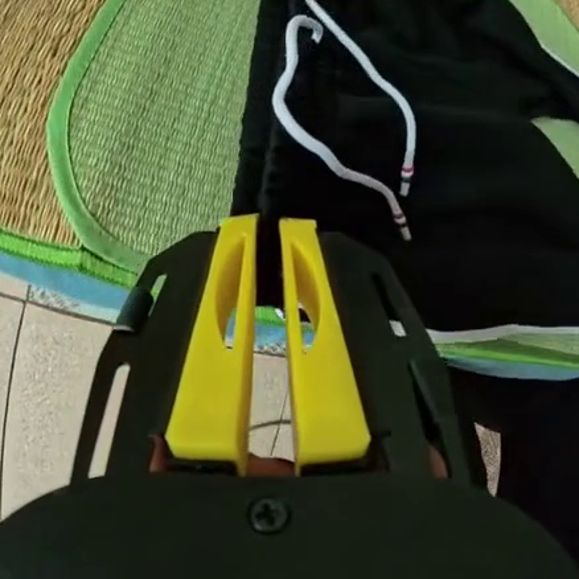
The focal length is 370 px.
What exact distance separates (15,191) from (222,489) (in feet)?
0.95

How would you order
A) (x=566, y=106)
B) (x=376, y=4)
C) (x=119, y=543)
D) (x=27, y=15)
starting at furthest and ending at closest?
(x=566, y=106)
(x=376, y=4)
(x=27, y=15)
(x=119, y=543)

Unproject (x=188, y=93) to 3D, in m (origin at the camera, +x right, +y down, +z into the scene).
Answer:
(-0.088, -0.170, 0.287)

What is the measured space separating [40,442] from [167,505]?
1.06m

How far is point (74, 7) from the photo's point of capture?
23.4 centimetres

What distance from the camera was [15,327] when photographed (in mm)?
770

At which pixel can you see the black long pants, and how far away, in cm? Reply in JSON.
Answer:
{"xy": [450, 146], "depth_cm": 37.2}

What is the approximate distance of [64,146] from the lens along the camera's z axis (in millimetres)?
242

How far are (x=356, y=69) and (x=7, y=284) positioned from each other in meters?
0.90

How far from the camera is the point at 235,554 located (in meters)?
0.05

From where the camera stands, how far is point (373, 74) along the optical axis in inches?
13.17

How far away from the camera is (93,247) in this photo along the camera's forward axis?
0.843 feet

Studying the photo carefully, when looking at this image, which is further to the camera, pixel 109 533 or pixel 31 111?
pixel 31 111

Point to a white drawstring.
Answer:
[287,118]

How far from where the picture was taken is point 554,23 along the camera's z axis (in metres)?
0.61

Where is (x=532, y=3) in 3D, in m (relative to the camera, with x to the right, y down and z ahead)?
(0.556, -0.601, 0.559)

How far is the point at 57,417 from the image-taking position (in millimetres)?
826

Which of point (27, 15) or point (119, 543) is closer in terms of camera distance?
point (119, 543)

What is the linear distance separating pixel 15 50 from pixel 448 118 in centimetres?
44.3
